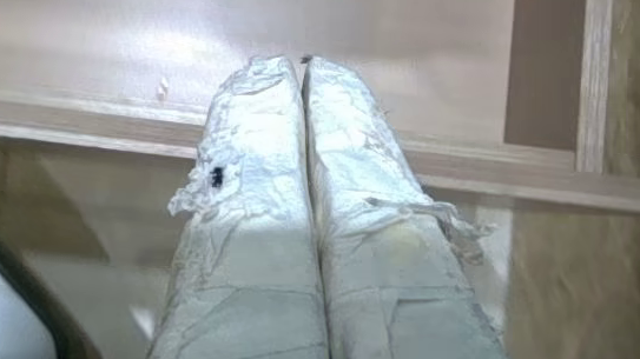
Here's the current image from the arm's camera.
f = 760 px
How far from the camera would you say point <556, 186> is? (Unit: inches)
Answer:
16.9 inches
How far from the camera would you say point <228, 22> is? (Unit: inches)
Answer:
23.3 inches
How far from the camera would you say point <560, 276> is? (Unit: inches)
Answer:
30.4 inches
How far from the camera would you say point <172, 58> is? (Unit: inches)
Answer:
23.0 inches
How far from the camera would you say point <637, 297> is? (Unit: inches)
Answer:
25.7 inches
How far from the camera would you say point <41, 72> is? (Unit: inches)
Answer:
22.3 inches
